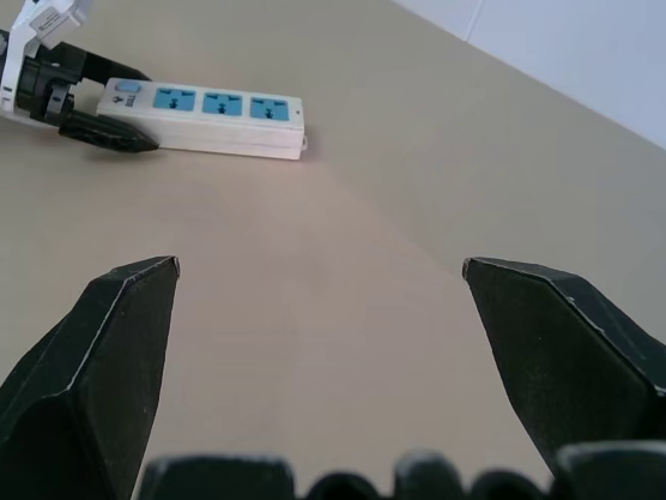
The length of the power strip at (189, 118) is about 16.9 centimeters.
